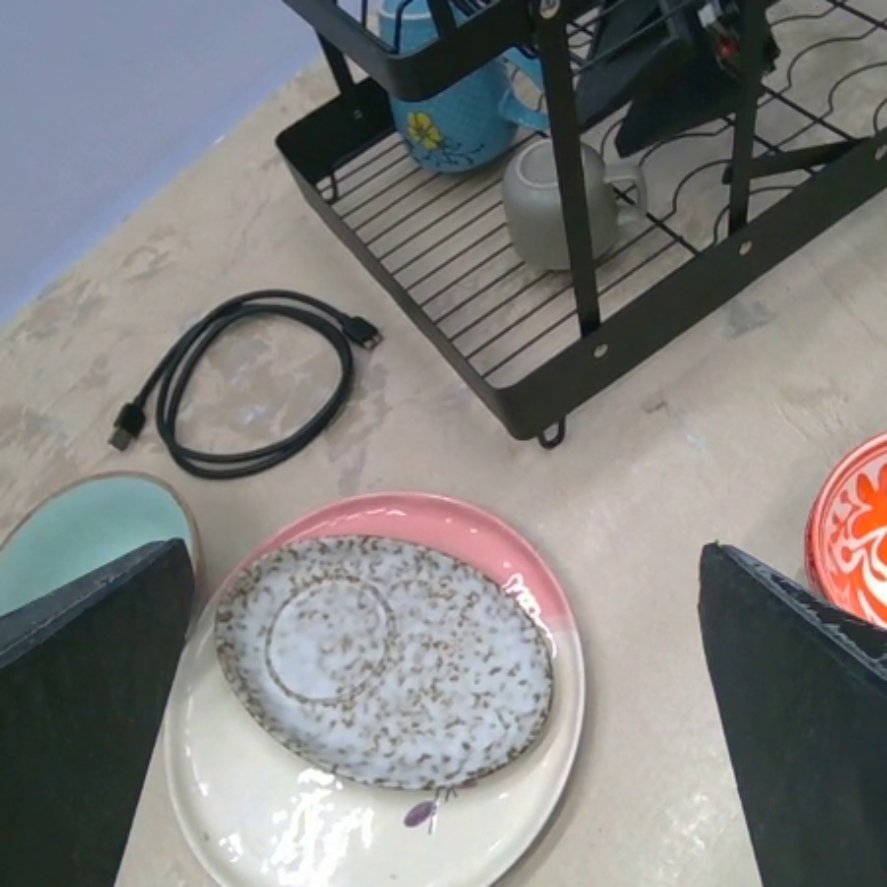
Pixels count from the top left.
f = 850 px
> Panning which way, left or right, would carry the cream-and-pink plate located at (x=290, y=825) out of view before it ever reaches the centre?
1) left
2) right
2)
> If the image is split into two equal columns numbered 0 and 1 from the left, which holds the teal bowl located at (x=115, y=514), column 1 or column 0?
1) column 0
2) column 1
1)
